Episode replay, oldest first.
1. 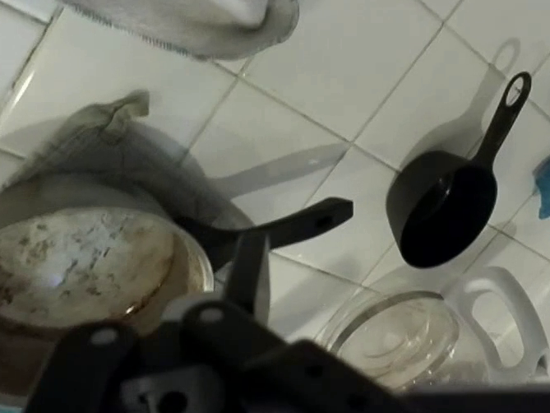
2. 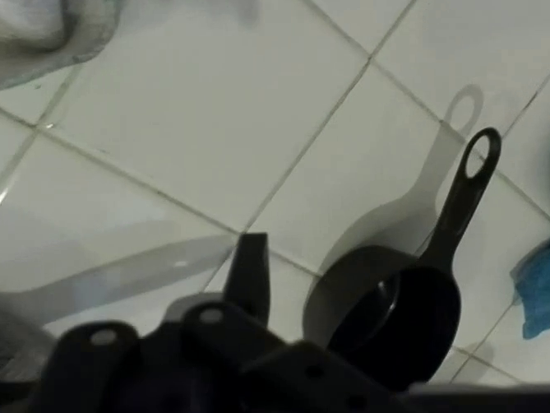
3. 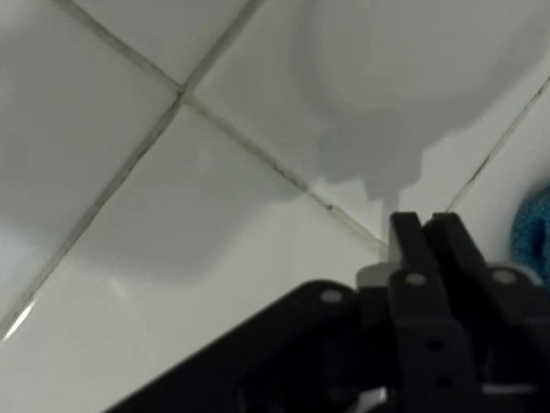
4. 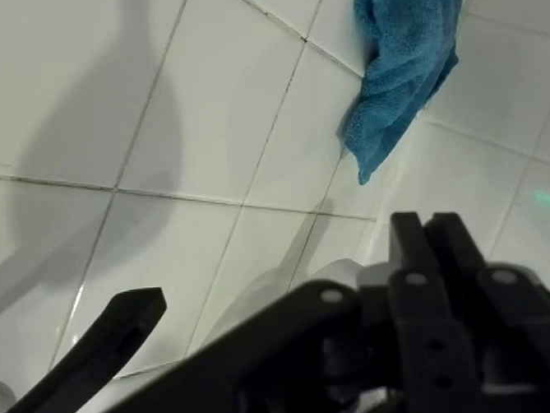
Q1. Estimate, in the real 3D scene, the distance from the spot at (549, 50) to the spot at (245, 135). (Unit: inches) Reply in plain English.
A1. Best guess: 13 inches.

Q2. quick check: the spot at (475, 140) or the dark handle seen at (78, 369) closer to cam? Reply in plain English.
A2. Looks like the dark handle seen at (78, 369).

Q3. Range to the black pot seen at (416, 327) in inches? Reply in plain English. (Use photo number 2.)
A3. That's 15 inches.

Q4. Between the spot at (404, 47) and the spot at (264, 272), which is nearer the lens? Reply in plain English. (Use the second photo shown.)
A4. That would be the spot at (264, 272).

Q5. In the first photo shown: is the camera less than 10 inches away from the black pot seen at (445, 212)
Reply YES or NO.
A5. NO.

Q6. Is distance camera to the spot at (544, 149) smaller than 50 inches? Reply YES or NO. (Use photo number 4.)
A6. YES.

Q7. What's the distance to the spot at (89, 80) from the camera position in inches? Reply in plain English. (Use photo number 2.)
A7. Its depth is about 10 inches.

